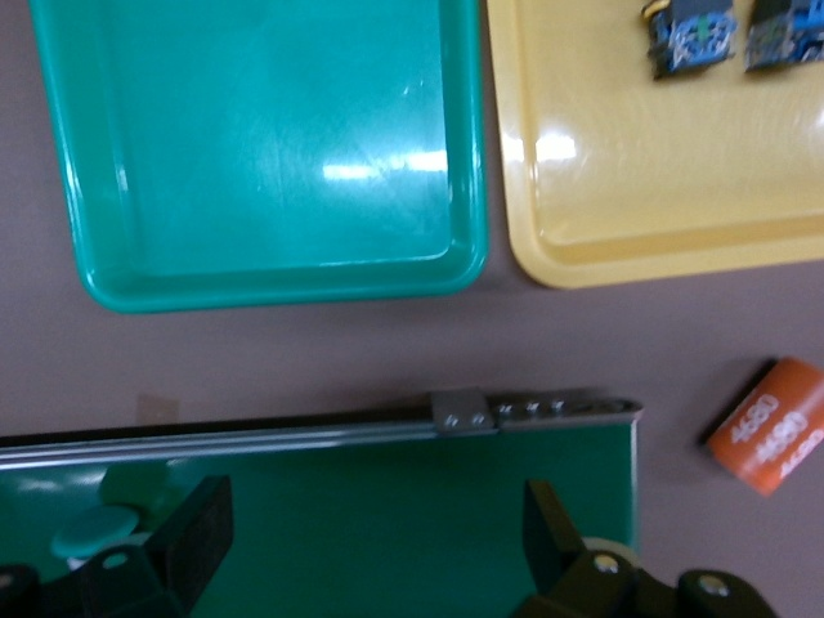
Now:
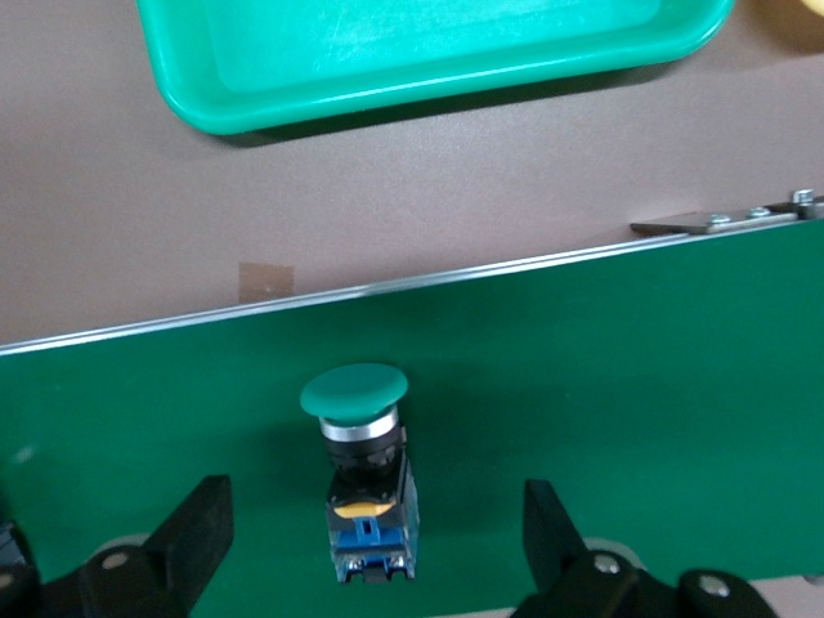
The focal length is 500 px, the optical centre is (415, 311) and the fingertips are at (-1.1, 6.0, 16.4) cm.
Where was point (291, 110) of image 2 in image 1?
[178, 302]
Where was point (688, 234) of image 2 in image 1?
[432, 427]
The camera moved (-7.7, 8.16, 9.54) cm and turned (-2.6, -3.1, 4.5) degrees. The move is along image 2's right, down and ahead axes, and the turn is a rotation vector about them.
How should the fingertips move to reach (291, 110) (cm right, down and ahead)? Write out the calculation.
Same point in image 1: (178, 302)
Lens distortion: small
With the camera's turn undone = (178, 302) rotated by (2.6, 3.1, -4.5) degrees = (209, 297)
Disparity in y = 297 − 110 = 187 px
Pixels from centre = 297 − 311 = -14 px
Depth = (focal length × move down − pixels from centre × move ahead) ÷ disparity = (500 × 8.16 − (-14) × 9.54) ÷ 187 = (4080 − (-133.56)) ÷ 187 = 4213.56 ÷ 187 = 22.5 cm
Right of the camera = (x − centre x) × depth ÷ focal length = (291 − 415) × 22.5 ÷ 500 = -5.6 cm
Down from the camera = (y − centre y) × depth ÷ focal length = (110 − 311) × 22.5 ÷ 500 = -9.0 cm
From the fingertips = (right, down, depth) − fingertips = (-5.6, -9.0, 22.5) − (-1.1, 6.0, 16.4) = (-4.5, -15.0, 6.1) cm
Between the fingers? no
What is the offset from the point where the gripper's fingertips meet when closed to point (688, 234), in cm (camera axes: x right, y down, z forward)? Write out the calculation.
Same point in image 1: (432, 427)
Lens distortion: small
With the camera's turn undone = (432, 427) rotated by (2.6, 3.1, -4.5) degrees = (467, 401)
Disparity in x = 467 − 688 = -221 px
Pixels from centre = 467 − 415 = 52 px
Depth = (focal length × move right − pixels from centre × move ahead) ÷ disparity = (500 × (-7.7) − 52 × 9.54) ÷ (-221) = (-3850 − 496.08) ÷ (-221) = -4346.08 ÷ (-221) = 19.7 cm
Right of the camera = (x − centre x) × depth ÷ focal length = (688 − 415) × 19.7 ÷ 500 = 10.8 cm
Down from the camera = (y − centre y) × depth ÷ focal length = (234 − 311) × 19.7 ÷ 500 = -3.0 cm
From the fingertips = (right, down, depth) − fingertips = (10.8, -3.0, 19.7) − (-1.1, 6.0, 16.4) = (11.9, -9.0, 3.3) cm
Between the fingers? no
